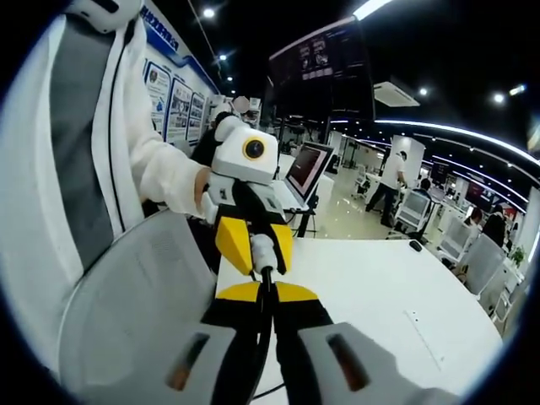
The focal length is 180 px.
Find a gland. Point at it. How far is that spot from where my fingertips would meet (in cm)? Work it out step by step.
Where the fingertips would meet: pixel (275, 284), depth ≈ 12.5 cm
Gland: pixel (262, 249), depth ≈ 13.4 cm
Forward = object depth - fingertip depth = 13.4 - 12.5 = 0.9 cm
Right of the fingertips ≈ -1.0 cm
Down from the fingertips ≈ -2.7 cm
Straight-line distance = √(forward² + right² + down²) = √(0.9² + (-1.0)² + (-2.7)²) = 3.0 cm
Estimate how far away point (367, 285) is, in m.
0.49
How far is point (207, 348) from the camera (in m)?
0.04
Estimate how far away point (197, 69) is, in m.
2.32
